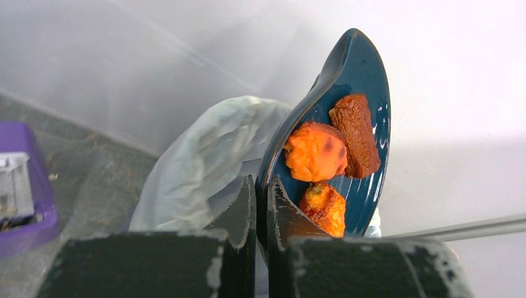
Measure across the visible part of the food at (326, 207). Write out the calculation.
Actual size ≈ 3.3 cm
Opposite edges: (307, 190), (344, 224)
Size in pixels = √((344 − 307)² + (224 − 190)²) = 50 px
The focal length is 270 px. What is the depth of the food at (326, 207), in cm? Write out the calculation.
Distance from the camera = focal length × actual size ÷ size in pixels = 270 × 3.3 ÷ 50 = 17.8 cm
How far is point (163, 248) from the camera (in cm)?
3.4
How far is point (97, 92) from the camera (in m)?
0.34
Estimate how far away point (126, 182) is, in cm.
41.1
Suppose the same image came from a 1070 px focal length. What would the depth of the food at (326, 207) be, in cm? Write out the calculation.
Distance from the camera = focal length × actual size ÷ size in pixels = 1070 × 3.3 ÷ 50 = 70.6 cm
